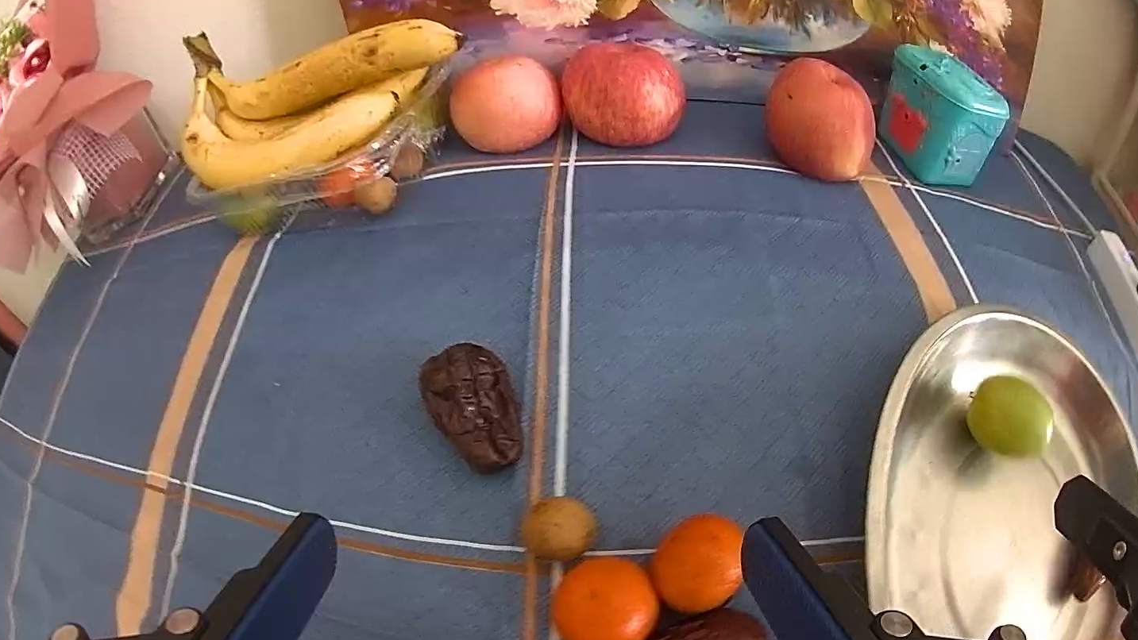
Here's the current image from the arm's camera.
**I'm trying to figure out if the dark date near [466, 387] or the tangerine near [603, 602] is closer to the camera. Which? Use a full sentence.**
For the dark date near [466, 387] versus the tangerine near [603, 602], closer to the camera is the tangerine.

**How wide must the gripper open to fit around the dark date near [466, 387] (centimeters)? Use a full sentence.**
The width across the dark date near [466, 387] works out to 3.5 cm.

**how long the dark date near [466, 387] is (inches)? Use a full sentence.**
The length of the dark date near [466, 387] is about 2.1 in.

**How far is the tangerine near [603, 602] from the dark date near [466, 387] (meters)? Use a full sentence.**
From the tangerine near [603, 602] to the dark date near [466, 387] it is 0.096 m.

